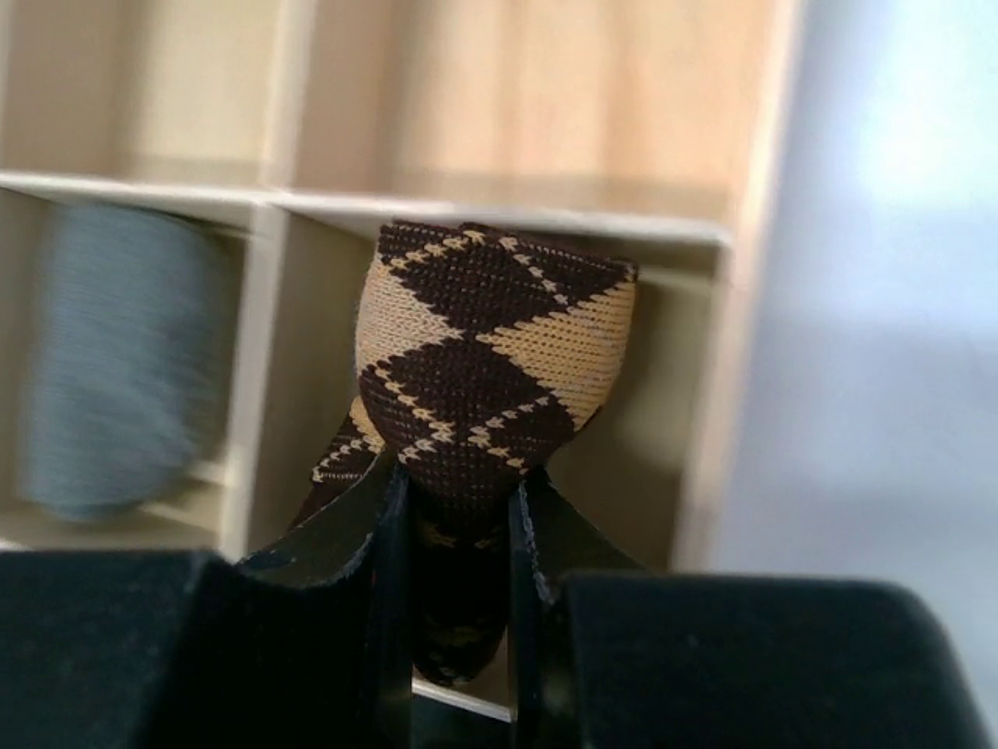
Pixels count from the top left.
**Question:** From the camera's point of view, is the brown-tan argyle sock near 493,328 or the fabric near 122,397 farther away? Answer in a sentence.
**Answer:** Of the fabric near 122,397 and the brown-tan argyle sock near 493,328, the one sitting further away is the fabric.

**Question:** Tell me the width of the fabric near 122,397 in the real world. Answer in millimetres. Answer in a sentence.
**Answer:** The fabric near 122,397 is approximately 54 mm in width.

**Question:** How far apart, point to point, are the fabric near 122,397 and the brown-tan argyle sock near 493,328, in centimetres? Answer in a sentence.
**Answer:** From the fabric near 122,397 to the brown-tan argyle sock near 493,328 it is 12.8 cm.

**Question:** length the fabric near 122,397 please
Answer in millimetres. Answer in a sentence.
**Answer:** In real life, the fabric near 122,397 is about 91 mm long.

